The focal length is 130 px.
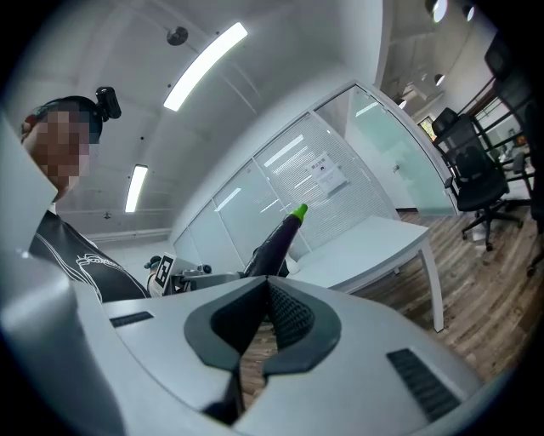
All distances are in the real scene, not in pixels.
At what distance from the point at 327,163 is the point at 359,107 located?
148.1 centimetres

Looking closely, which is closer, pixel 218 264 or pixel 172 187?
pixel 218 264

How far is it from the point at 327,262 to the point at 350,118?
2738mm

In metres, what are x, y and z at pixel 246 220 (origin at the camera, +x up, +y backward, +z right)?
(-0.084, -2.046, -0.399)

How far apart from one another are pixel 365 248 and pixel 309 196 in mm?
1029

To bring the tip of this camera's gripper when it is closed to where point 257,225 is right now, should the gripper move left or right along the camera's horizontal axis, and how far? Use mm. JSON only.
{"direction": "left", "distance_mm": 204}

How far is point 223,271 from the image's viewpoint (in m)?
2.299

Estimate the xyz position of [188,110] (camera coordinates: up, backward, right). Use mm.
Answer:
(1918, -1722, -1529)

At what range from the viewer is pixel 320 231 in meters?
1.578

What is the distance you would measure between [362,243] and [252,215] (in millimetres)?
1552

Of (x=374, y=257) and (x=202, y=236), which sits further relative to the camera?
(x=202, y=236)

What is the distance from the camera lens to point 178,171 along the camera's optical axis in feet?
8.815

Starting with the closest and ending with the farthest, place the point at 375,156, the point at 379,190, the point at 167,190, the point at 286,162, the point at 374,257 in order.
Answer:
1. the point at 374,257
2. the point at 379,190
3. the point at 286,162
4. the point at 375,156
5. the point at 167,190

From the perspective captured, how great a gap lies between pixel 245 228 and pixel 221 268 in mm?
1031

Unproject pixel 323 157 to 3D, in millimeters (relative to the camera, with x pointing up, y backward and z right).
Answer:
(739, -1529, 672)

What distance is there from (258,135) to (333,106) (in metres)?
1.299

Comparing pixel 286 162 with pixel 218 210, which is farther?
pixel 218 210

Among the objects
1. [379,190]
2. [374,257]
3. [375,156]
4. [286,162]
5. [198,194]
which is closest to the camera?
[374,257]

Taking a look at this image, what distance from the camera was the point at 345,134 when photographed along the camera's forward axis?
6.896 ft

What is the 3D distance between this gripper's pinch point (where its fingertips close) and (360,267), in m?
0.694

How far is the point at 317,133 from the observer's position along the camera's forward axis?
155.1 centimetres

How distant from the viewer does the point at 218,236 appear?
232.7 centimetres

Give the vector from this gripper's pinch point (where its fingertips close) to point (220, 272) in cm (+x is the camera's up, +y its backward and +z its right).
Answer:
(-110.2, -223.6, -101.1)

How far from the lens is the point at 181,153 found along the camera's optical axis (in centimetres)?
236.8

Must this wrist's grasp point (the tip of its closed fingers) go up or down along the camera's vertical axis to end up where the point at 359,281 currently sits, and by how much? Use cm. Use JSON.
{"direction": "down", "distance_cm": 25.3}

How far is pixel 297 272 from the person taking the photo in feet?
3.760

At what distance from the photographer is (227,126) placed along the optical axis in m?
2.196
